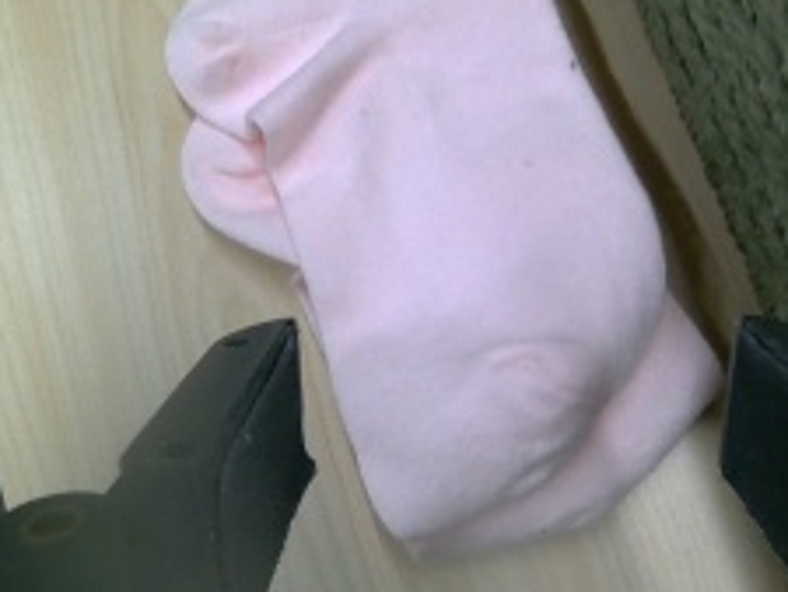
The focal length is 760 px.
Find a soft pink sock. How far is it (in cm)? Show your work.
Location: (404, 155)
Endpoints: (302, 274), (609, 127)
Apparent span = √((609 - 302)² + (274 - 127)²) = 340 px
Physical span ≈ 7.8 cm
Depth = focal length · physical span / apparent span = 760 · 7.8 / 340 = 17.4 cm
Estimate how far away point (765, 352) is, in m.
0.090
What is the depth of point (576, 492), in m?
0.167
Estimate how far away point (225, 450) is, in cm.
7.3
